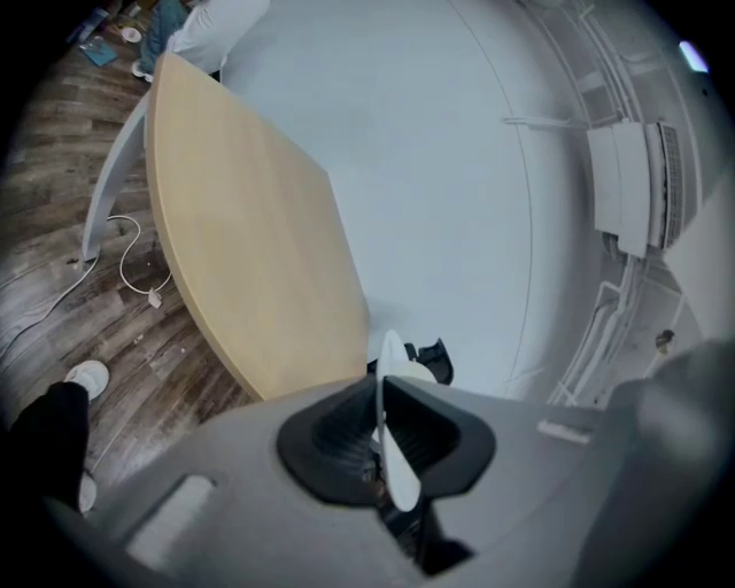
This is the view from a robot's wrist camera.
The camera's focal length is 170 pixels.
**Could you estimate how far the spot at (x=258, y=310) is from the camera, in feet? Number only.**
0.8

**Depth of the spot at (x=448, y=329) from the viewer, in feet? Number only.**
4.6

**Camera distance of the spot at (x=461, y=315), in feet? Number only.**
4.4

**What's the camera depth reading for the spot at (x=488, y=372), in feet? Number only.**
5.5

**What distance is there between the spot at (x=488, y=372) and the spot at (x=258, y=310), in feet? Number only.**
7.5

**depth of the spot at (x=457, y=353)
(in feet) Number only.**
5.0

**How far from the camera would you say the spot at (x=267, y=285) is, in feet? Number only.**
0.9

